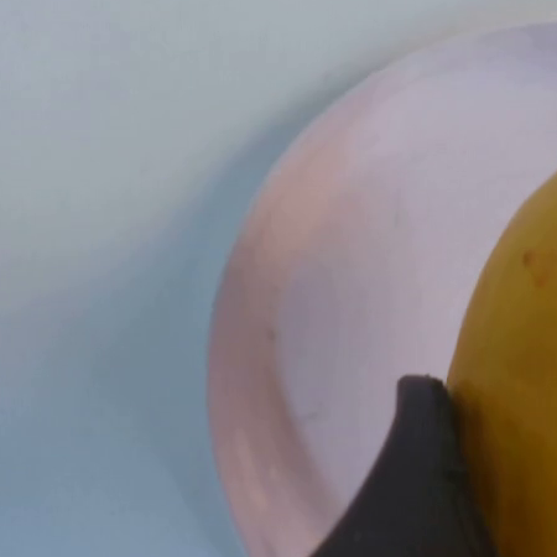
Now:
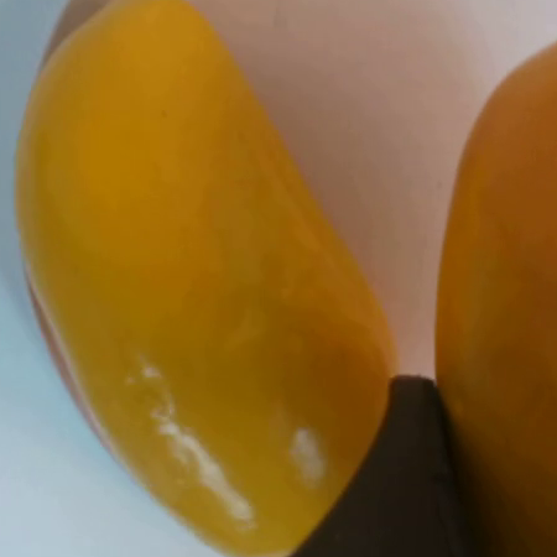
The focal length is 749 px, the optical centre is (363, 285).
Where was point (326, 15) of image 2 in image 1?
[428, 217]
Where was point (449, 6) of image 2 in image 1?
[526, 194]
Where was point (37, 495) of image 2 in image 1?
out of view
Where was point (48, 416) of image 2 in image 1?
out of view
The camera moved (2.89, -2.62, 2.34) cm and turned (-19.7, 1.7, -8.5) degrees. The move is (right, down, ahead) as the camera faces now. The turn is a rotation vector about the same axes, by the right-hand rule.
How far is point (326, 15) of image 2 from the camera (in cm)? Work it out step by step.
In image 1: (428, 217)
Lens distortion: small
Corrected for the turn = (428, 217) rotated by (19.7, -1.7, 8.5) degrees = (441, -51)
Disparity in x = 441 - 326 = 115 px
Pixels from centre = 441 - 363 = 78 px
Depth = (focal length · move right - pixels from centre · move ahead) / disparity = (749 · 2.89 - 78 · 2.34) / 115 = (2164.61 - 182.52) / 115 = 1982.09 / 115 = 17.2 cm
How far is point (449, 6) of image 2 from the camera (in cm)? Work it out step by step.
In image 1: (526, 194)
Lens distortion: small
Corrected for the turn = (526, 194) rotated by (19.7, -1.7, 8.5) degrees = (551, -60)
Disparity in x = 551 - 449 = 102 px
Pixels from centre = 551 - 363 = 188 px
Depth = (focal length · move right - pixels from centre · move ahead) / disparity = (749 · 2.89 - 188 · 2.34) / 102 = (2164.61 - 439.92) / 102 = 1724.69 / 102 = 16.9 cm
